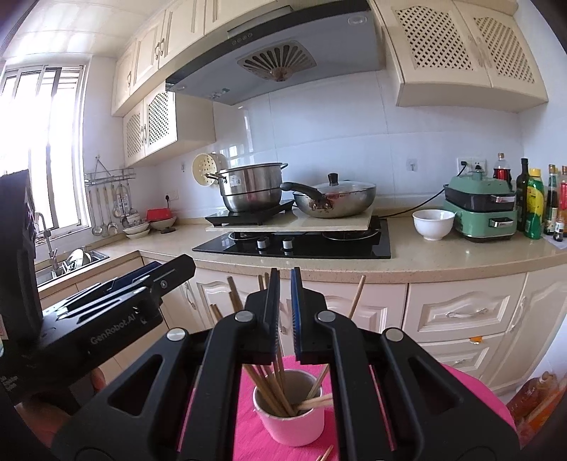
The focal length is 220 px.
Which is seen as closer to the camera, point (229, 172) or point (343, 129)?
point (229, 172)

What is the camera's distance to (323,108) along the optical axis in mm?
998

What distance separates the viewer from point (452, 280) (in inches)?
16.20

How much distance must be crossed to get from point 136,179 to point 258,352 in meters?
1.87

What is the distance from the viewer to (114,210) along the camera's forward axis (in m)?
1.29

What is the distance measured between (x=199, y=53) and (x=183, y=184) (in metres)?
0.99

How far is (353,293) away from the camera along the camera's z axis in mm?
538

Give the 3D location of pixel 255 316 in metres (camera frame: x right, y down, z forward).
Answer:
(-0.012, 0.039, 0.081)

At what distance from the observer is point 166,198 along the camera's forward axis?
1.66m

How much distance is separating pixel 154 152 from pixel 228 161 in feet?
1.63

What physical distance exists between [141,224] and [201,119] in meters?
0.83

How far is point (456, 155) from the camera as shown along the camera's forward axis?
2.519 ft

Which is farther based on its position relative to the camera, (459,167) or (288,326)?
(459,167)

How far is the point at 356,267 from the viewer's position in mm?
539

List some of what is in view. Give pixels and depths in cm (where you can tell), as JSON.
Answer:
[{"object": "sink", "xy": [71, 262]}, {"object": "chopsticks", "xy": [269, 387], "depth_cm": 20.3}, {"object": "loose chopstick", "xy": [325, 454]}, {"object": "cup", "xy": [290, 422]}]

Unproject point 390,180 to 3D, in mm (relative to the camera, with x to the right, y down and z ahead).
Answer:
(503, -180, 948)

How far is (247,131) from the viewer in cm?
121.1

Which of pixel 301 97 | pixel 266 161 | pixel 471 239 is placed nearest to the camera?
pixel 471 239
